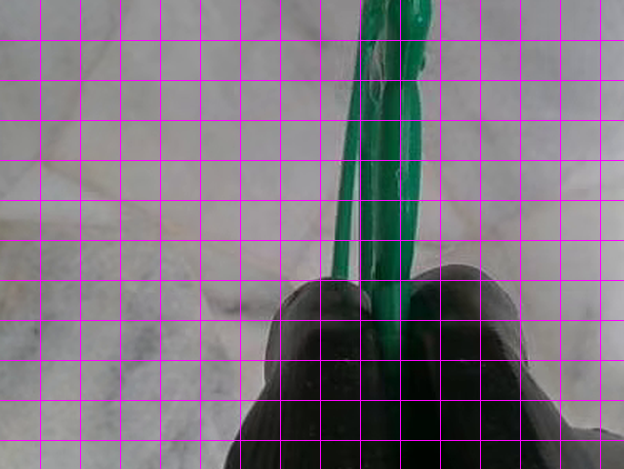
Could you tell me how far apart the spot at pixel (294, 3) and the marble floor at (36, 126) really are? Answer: 323 mm
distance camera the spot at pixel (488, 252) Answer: 660 mm
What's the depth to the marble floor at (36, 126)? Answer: 743 mm
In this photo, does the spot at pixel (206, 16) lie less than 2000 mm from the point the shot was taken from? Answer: yep
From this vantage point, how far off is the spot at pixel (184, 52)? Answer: 731 mm
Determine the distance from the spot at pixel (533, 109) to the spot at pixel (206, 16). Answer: 377 mm
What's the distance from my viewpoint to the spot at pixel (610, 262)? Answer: 650 mm
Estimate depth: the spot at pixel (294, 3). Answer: 724 mm
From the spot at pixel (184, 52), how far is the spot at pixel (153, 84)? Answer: 50 mm
